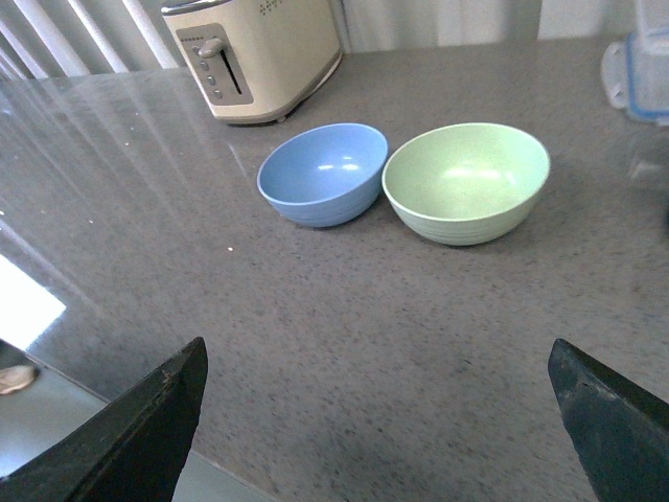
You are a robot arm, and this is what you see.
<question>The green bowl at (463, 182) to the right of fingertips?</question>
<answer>Yes</answer>
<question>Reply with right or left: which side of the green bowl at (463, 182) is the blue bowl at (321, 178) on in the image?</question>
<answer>Left</answer>
